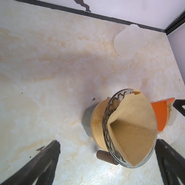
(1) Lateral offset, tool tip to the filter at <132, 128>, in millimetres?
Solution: right by 51 mm
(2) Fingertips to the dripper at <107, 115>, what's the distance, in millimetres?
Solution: 54 mm
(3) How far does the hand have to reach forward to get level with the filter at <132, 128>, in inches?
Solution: 3 in
